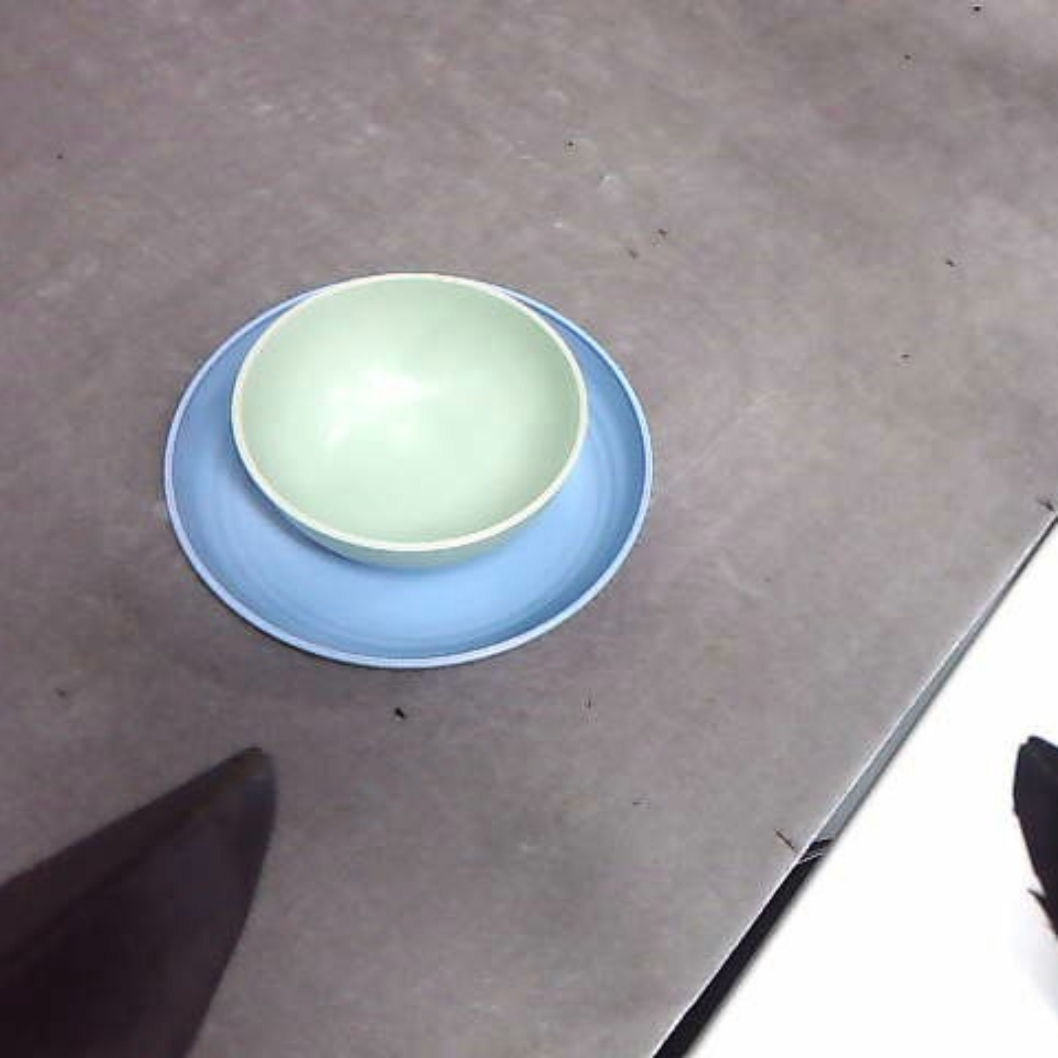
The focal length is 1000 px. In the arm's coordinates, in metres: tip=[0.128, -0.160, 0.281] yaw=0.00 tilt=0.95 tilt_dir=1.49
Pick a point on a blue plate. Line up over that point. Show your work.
Blue plate: pixel (336, 607)
Spot straight below the gripper: (572, 1051)
Offset right in the image: about -0.101 m
Offset up in the image: about 0.156 m
Image right, in the arm's axes = (cos(yaw), sin(yaw)) = (cos(0.00), sin(0.00)) = (1.000, 0.000)
Image up, in the arm's axes = (-sin(yaw), cos(yaw)) = (0.000, 1.000)
Move = offset right * image right + offset up * image up = -0.101 * (1.000, 0.000) + 0.156 * (0.000, 1.000) = (-0.101, 0.156) m
New position = tip + move = (0.128, -0.160) + (-0.101, 0.156) = (0.027, -0.004) m
Length of the move = sqrt((-0.101)^2 + 0.156^2) = 0.186 m
Lined up before the move (within 0.02 m)? 0.186 >= 0.02, so no
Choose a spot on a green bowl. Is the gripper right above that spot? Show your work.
Green bowl: pixel (408, 408)
Spot straight below the gripper: (572, 1051)
Offset right in the image: about -0.085 m
Offset up in the image: about 0.262 m
Image right, in the arm's axes = (cos(yaw), sin(yaw)) = (cos(0.00), sin(0.00)) = (1.000, 0.000)
Image up, in the arm's axes = (-sin(yaw), cos(yaw)) = (0.000, 1.000)
Move = offset right * image right + offset up * image up = -0.085 * (1.000, 0.000) + 0.262 * (0.000, 1.000) = (-0.085, 0.262) m
New position = tip + move = (0.128, -0.160) + (-0.085, 0.262) = (0.043, 0.102) m
Length of the move = sqrt((-0.085)^2 + 0.262^2) = 0.275 m
Lined up (within 0.02 m)? 0.275 >= 0.02, so no
